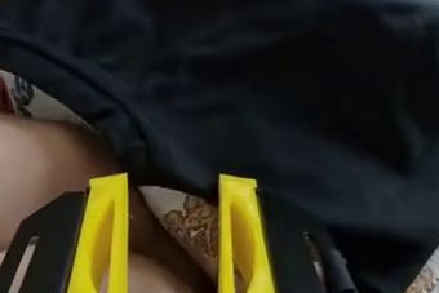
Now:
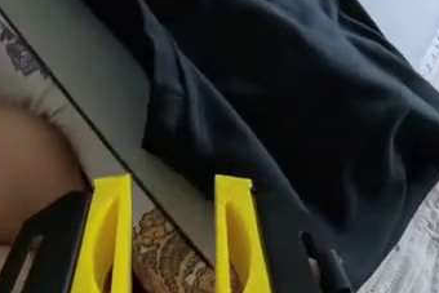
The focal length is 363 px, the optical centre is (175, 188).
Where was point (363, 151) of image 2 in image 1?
[410, 78]
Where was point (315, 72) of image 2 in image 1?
[332, 8]
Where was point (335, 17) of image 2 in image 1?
out of view
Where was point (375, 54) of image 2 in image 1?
out of view
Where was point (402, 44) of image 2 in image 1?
out of view
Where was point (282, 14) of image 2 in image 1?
out of view
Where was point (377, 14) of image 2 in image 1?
out of view
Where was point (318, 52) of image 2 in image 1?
out of view
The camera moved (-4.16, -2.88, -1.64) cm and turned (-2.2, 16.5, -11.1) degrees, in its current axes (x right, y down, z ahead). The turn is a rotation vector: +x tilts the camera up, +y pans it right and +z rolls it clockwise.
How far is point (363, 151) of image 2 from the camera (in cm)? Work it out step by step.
Same point in image 1: (410, 78)
Lens distortion: too large to triangulate
Depth by eye ≈ 26.4 cm
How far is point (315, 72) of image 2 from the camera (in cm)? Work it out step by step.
Same point in image 1: (332, 8)
Lens distortion: too large to triangulate
Depth by eye ≈ 25.7 cm
